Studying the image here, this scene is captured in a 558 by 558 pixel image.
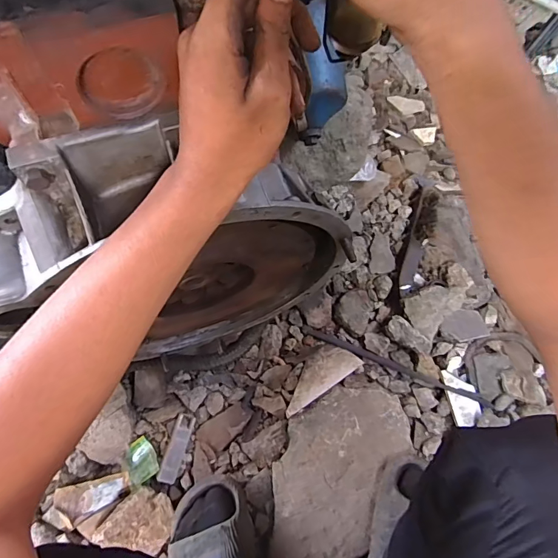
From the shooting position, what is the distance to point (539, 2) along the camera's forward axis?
27.72 inches

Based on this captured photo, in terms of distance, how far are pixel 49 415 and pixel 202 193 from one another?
152 mm

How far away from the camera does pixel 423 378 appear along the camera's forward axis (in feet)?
2.212

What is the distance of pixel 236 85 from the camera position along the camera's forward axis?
0.221 metres

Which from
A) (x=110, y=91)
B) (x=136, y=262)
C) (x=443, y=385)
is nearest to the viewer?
(x=136, y=262)

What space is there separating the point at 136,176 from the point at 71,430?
18.7 centimetres

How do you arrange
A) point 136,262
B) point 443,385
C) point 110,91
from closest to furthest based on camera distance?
point 136,262, point 110,91, point 443,385

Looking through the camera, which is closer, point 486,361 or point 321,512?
point 321,512

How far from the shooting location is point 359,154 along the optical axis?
0.612 meters

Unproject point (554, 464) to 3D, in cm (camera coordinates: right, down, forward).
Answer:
(18.4, 12.4, 27.4)

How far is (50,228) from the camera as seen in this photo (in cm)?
29.8

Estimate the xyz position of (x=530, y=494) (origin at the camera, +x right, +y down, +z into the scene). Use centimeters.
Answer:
(17.1, 14.7, 27.9)

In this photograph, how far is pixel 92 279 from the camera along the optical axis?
239mm

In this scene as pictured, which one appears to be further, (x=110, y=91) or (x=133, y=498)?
(x=133, y=498)

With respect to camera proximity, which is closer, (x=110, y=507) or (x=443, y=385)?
(x=110, y=507)

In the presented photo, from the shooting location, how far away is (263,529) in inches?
23.62

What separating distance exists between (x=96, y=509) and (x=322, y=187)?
1.887ft

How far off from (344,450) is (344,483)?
0.148ft

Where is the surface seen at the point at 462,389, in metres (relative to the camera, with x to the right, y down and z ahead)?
(0.298, 0.179, 0.664)

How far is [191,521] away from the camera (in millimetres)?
564

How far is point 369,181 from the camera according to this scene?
78.3cm

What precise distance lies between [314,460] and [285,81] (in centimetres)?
55.6

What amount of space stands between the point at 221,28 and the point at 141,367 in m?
0.510
